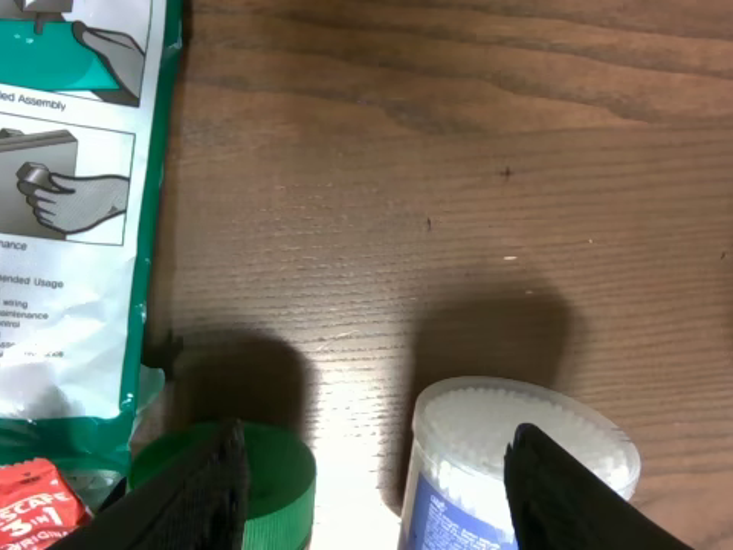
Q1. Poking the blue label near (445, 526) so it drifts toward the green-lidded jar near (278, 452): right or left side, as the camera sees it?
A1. Right

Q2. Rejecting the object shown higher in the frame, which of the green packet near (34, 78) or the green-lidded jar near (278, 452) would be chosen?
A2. The green-lidded jar

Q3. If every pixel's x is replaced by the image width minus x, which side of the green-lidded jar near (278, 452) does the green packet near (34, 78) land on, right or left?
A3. Right

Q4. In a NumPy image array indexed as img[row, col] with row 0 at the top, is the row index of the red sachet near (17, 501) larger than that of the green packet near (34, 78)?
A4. Yes

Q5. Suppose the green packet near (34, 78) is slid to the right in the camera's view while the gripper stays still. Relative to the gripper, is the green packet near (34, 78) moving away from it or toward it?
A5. Toward it

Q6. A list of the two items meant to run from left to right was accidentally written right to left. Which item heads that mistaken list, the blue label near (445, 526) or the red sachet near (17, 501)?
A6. The blue label

